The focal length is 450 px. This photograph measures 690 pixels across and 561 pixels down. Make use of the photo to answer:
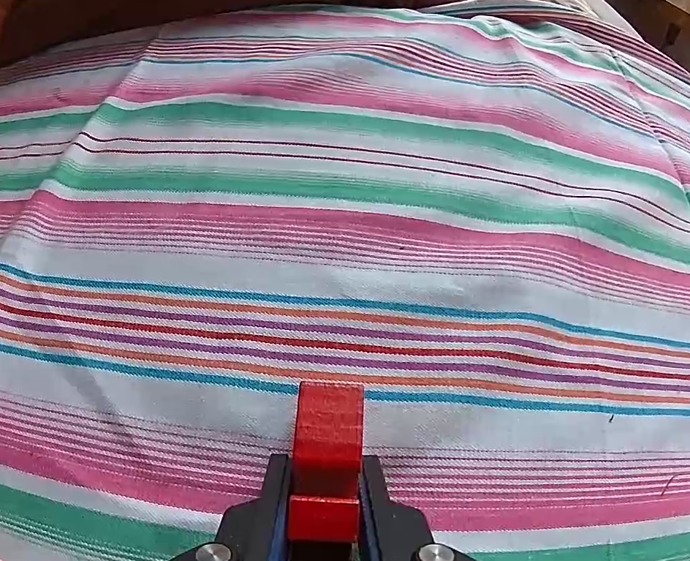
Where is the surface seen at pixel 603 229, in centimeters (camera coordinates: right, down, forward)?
(11.6, -2.7, 17.8)

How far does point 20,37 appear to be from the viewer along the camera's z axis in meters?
0.222

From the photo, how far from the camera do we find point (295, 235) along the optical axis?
16.1 centimetres

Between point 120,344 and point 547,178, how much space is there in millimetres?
191

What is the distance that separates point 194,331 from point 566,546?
0.137 meters

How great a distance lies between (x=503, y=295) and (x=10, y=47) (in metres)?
0.350

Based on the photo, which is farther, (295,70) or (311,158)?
(295,70)

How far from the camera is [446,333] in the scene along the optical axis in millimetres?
144

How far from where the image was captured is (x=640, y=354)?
0.481 ft

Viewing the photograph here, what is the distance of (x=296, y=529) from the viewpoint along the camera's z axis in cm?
8.8

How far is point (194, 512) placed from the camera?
0.106 m

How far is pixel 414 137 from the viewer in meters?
0.197

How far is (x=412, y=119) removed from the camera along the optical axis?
20.4 cm

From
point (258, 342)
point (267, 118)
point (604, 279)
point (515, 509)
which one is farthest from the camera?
point (267, 118)

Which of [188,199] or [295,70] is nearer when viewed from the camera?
[188,199]

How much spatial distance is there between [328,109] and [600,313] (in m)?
0.149

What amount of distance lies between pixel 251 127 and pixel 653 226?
200mm

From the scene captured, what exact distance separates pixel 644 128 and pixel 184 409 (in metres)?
0.306

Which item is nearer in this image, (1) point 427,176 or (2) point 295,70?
(1) point 427,176

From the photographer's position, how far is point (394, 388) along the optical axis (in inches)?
5.22

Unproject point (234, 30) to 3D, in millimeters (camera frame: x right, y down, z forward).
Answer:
(-66, -162, 248)

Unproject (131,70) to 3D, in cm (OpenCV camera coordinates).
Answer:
(-11.9, -12.6, 21.9)

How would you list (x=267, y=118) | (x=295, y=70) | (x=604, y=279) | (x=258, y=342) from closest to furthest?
1. (x=258, y=342)
2. (x=604, y=279)
3. (x=267, y=118)
4. (x=295, y=70)
